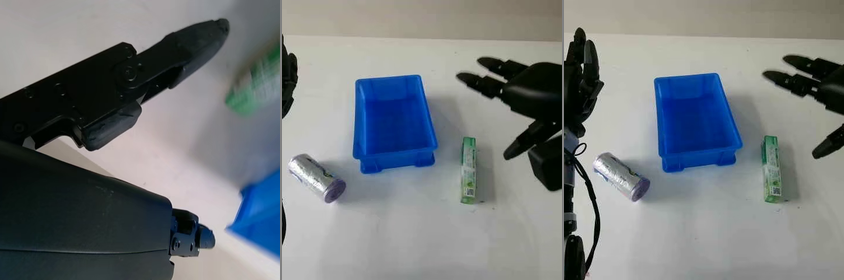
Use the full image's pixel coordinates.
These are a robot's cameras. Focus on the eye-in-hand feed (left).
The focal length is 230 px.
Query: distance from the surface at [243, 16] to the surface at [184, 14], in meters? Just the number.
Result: 0.051
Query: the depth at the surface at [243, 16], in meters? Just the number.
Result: 0.179
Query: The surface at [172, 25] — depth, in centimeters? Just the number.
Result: 21.4
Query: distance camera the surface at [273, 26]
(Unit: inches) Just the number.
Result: 6.9
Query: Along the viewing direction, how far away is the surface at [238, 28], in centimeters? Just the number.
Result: 19.0
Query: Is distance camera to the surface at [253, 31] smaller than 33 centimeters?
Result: Yes.
